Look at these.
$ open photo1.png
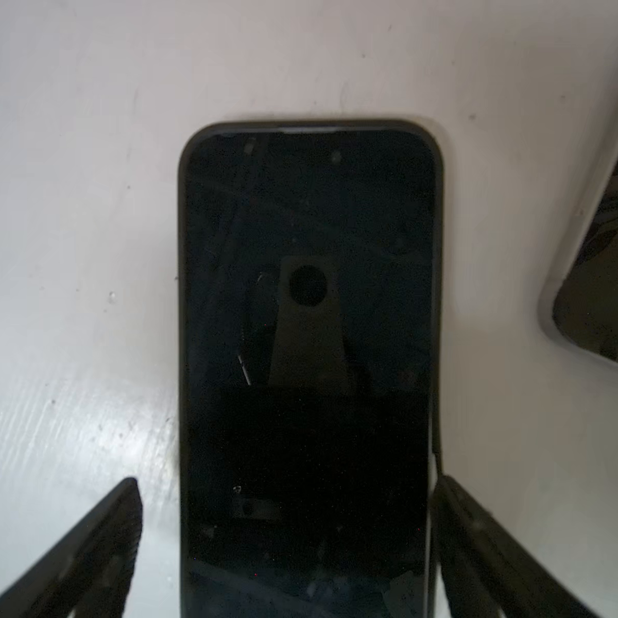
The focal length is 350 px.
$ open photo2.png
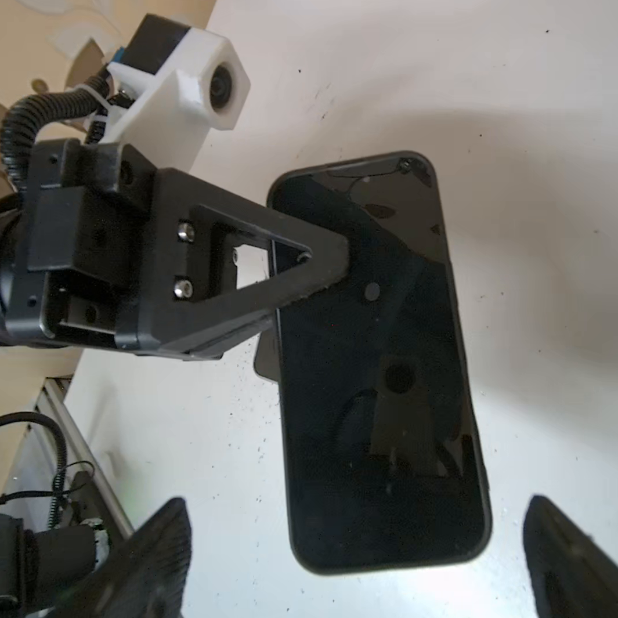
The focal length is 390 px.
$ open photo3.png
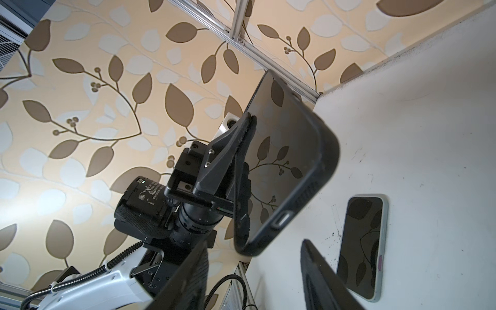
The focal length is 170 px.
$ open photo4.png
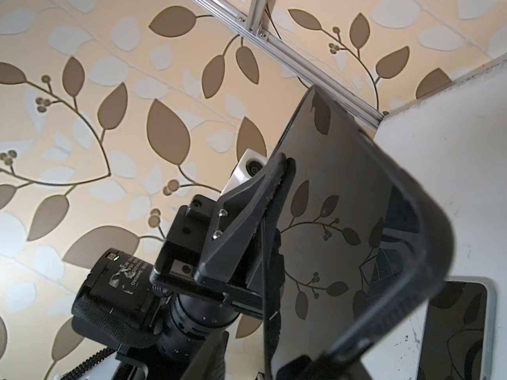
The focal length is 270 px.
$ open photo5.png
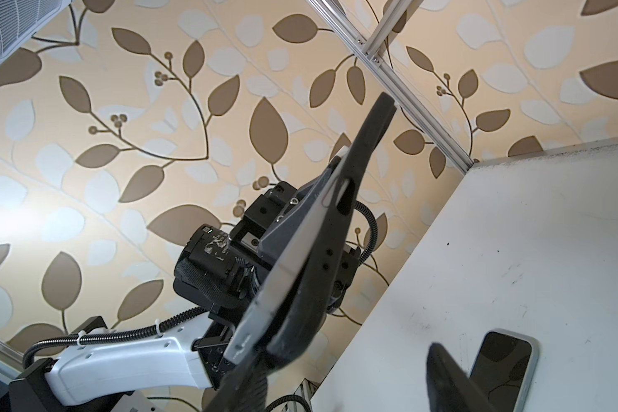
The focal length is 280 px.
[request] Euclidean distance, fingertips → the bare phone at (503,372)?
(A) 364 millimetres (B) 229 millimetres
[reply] A
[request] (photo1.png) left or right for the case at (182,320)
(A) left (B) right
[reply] A
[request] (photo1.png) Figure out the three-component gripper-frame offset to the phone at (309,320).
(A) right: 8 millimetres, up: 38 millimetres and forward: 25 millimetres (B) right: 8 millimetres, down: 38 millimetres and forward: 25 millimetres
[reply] A
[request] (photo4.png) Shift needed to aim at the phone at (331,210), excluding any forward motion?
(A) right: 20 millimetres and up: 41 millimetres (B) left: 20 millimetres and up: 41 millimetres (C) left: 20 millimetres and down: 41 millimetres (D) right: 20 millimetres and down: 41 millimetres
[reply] A
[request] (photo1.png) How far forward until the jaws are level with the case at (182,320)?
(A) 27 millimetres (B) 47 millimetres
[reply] A
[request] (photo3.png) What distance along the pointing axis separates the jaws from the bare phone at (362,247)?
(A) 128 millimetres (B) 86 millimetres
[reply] A
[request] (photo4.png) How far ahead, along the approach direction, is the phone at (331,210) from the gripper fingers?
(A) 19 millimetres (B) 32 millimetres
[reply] A
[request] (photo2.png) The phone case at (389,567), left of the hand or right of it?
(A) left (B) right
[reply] B
